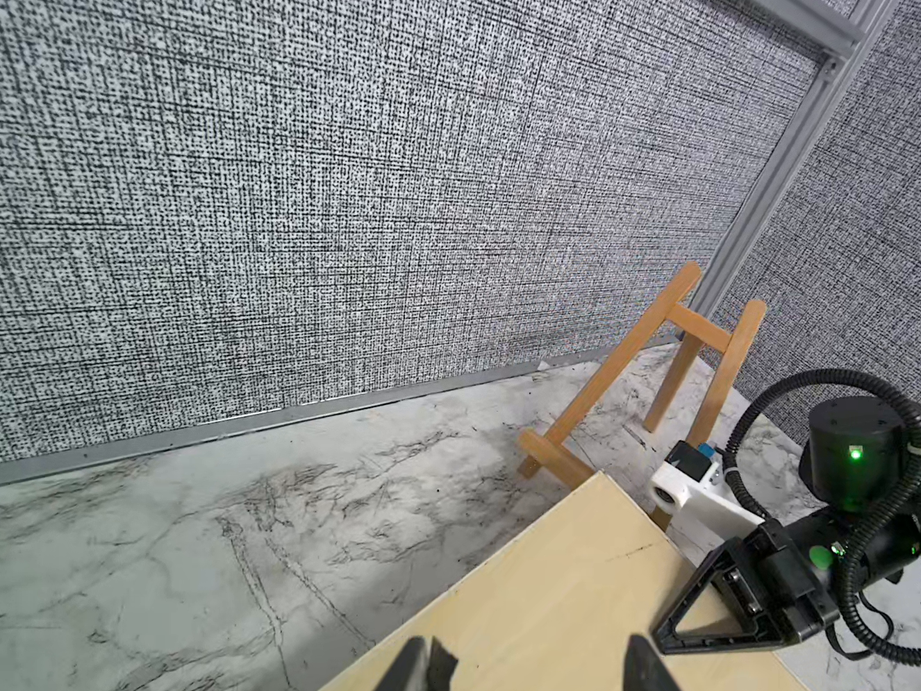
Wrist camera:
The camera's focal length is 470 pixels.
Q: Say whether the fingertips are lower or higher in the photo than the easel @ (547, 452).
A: lower
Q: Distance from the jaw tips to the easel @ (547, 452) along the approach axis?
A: 34.7 centimetres
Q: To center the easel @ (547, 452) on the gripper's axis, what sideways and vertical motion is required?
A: right: 3.4 centimetres, then down: 18.7 centimetres
